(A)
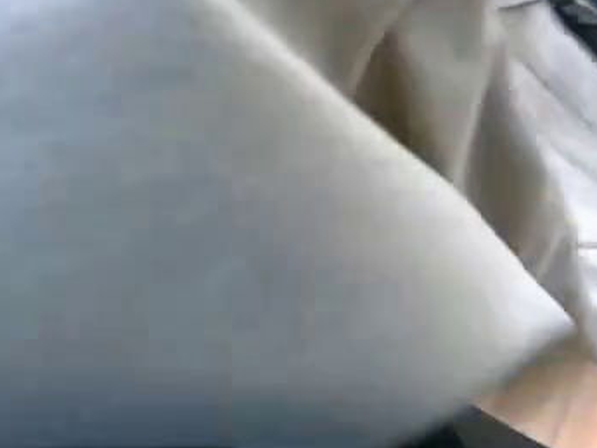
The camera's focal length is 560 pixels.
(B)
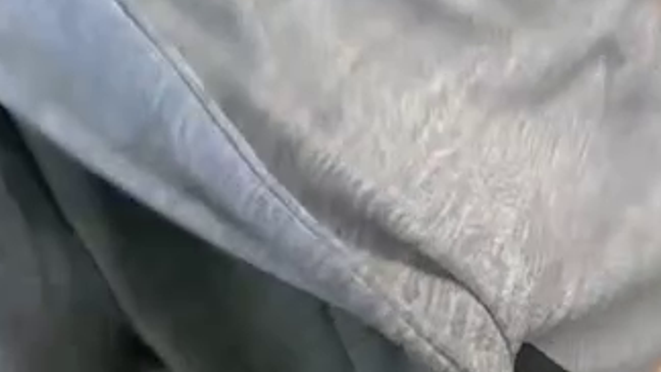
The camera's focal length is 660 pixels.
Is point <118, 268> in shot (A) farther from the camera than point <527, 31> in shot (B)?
nope
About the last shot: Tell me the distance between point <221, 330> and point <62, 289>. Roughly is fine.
about 30 millimetres
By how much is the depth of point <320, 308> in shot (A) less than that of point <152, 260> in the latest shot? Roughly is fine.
78 millimetres
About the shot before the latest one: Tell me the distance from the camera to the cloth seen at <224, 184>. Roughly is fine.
about 56 millimetres
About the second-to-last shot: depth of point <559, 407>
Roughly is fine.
about 194 millimetres
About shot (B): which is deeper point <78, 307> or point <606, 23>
point <606, 23>
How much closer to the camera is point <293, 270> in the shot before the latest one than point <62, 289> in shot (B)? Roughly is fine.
71 millimetres
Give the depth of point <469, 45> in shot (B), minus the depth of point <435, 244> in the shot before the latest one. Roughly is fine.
127 millimetres
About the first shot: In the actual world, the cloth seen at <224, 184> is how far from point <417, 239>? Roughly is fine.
about 22 millimetres
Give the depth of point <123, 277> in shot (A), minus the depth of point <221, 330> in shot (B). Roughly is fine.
-83 millimetres
